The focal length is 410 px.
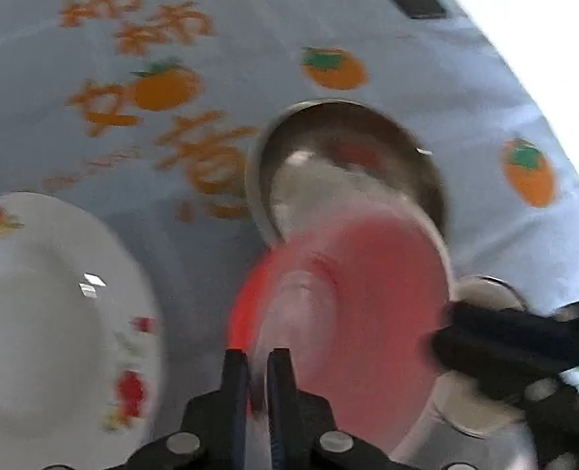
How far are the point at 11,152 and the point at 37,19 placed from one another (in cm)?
15.5

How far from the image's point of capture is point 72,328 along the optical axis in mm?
208

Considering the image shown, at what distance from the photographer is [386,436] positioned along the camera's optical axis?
0.499 ft

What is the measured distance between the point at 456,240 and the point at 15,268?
1.047ft

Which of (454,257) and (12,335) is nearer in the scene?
(12,335)

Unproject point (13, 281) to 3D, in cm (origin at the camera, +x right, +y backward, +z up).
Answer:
(-16.4, -20.5, -2.6)

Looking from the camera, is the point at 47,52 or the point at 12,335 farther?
the point at 47,52

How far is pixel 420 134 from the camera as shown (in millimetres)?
347

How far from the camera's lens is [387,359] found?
0.578 ft

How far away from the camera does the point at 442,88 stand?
1.249 feet

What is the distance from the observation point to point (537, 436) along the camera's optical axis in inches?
3.79

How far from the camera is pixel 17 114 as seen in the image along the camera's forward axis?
0.852 feet

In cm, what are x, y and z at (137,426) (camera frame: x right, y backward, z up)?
(-7.3, -17.6, -9.4)

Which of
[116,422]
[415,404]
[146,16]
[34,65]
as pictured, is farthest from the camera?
[146,16]

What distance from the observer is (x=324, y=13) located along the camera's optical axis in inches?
14.85

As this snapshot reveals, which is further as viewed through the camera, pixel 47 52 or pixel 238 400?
pixel 47 52

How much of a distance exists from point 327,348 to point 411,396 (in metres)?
0.04

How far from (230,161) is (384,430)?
0.674 feet

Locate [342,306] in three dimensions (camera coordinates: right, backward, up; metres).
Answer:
(0.024, -0.184, -0.032)

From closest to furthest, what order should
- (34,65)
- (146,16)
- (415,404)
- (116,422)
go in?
(415,404) → (116,422) → (34,65) → (146,16)

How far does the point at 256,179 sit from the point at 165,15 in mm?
218

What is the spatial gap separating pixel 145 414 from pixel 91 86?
0.812 ft

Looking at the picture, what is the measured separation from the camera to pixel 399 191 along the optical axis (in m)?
0.27
